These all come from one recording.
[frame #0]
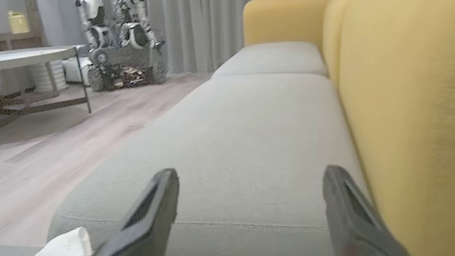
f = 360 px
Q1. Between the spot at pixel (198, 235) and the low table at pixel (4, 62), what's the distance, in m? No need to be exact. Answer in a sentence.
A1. The low table at pixel (4, 62) lies at a distance from the spot at pixel (198, 235) of about 1.9 m.

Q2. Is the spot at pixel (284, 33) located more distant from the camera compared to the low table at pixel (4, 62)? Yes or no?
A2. Yes.

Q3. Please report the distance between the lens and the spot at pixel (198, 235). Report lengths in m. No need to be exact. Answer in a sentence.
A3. The spot at pixel (198, 235) appears at a camera distance of 0.5 m.

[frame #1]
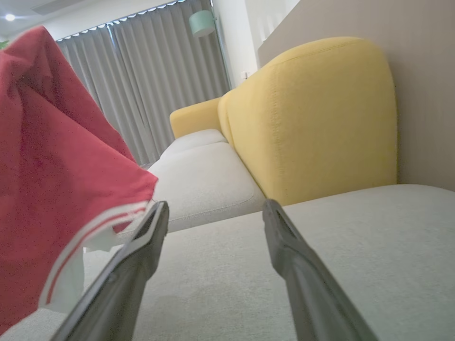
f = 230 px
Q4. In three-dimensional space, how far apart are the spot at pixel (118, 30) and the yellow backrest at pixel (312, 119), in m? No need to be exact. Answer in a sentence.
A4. Going straight from the spot at pixel (118, 30) to the yellow backrest at pixel (312, 119) covers 3.8 m.

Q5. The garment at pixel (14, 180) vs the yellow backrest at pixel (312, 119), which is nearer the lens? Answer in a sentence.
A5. Of the garment at pixel (14, 180) and the yellow backrest at pixel (312, 119), nearest the camera position is the garment.

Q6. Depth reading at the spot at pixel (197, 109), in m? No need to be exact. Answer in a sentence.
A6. In camera coordinates, the spot at pixel (197, 109) has a depth of 2.9 m.

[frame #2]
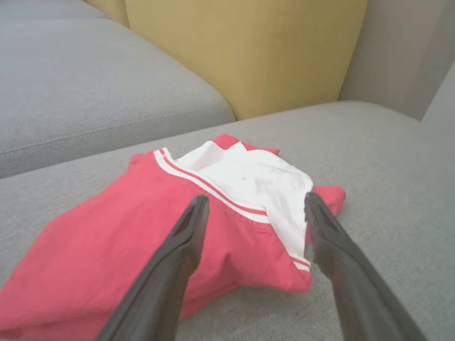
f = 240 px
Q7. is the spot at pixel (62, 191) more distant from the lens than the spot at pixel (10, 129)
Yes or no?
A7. No.

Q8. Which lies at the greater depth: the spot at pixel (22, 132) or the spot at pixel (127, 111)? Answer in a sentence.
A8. Of the spot at pixel (22, 132) and the spot at pixel (127, 111), the camera is farther from the spot at pixel (127, 111).

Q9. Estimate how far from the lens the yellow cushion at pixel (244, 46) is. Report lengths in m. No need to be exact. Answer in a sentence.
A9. The yellow cushion at pixel (244, 46) is at a depth of 0.5 m.

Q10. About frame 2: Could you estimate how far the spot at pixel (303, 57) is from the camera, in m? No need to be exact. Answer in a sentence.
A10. The distance between the camera and the spot at pixel (303, 57) comes out to 0.5 m.

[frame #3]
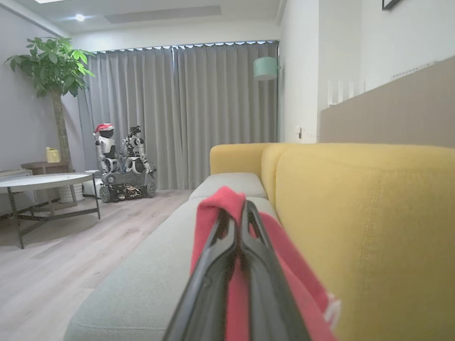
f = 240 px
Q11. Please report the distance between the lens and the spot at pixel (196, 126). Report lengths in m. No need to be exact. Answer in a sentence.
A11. From the viewpoint of this photo, the spot at pixel (196, 126) is 3.7 m away.

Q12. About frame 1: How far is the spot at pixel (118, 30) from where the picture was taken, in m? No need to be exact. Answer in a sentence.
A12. The distance between the camera and the spot at pixel (118, 30) comes out to 3.4 m.

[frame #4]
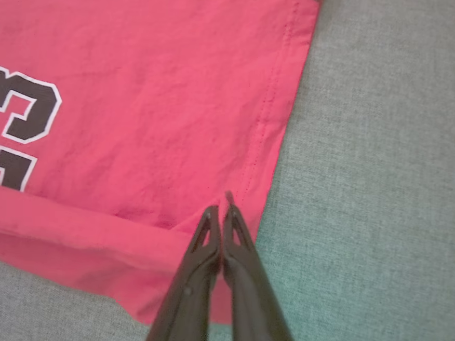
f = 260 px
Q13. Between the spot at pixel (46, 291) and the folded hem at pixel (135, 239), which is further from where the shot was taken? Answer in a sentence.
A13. Of the two, the folded hem at pixel (135, 239) and the spot at pixel (46, 291), the farther is the spot at pixel (46, 291).

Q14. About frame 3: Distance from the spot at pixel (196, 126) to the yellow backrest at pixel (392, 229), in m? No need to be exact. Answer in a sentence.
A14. Between the yellow backrest at pixel (392, 229) and the spot at pixel (196, 126), the distance is 3.5 m.

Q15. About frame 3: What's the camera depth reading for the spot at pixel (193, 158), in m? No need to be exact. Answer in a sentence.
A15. The camera is separated from the spot at pixel (193, 158) by 3.7 m.

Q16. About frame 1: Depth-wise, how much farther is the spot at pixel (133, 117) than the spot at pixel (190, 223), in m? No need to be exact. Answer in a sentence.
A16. Behind the spot at pixel (190, 223), at a greater camera distance, sits the spot at pixel (133, 117), by 3.0 m.

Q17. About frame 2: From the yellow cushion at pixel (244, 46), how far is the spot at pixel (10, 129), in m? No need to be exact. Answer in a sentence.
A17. Going straight from the yellow cushion at pixel (244, 46) to the spot at pixel (10, 129) covers 0.5 m.

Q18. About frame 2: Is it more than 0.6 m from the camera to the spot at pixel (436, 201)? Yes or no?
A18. No.

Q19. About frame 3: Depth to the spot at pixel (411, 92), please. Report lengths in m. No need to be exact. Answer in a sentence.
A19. Measured from the camera, the spot at pixel (411, 92) is 0.7 m away.

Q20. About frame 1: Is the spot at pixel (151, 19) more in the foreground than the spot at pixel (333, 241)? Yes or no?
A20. No.

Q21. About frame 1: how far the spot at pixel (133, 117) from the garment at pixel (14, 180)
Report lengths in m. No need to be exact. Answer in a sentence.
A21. From the spot at pixel (133, 117) to the garment at pixel (14, 180) it is 3.8 m.

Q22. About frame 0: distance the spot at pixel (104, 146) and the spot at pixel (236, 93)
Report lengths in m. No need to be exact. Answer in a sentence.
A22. Going straight from the spot at pixel (104, 146) to the spot at pixel (236, 93) covers 1.0 m.

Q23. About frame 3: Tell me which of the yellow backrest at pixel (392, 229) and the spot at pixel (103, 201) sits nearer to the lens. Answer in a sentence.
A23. Of the yellow backrest at pixel (392, 229) and the spot at pixel (103, 201), nearest the camera position is the yellow backrest at pixel (392, 229).

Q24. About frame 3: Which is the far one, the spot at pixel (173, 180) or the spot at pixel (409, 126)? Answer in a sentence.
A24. Given the spot at pixel (173, 180) and the spot at pixel (409, 126), the farther one from the lens is the spot at pixel (173, 180).

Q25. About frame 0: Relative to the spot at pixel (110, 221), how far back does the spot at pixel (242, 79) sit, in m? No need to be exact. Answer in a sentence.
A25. Seen from the camera, the spot at pixel (242, 79) lies further off than the spot at pixel (110, 221) by about 0.8 m.

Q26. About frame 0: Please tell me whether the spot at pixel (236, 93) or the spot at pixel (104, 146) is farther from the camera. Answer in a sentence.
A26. Of the spot at pixel (236, 93) and the spot at pixel (104, 146), the one with the larger depth is the spot at pixel (104, 146).

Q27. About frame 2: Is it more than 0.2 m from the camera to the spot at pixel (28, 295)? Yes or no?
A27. No.

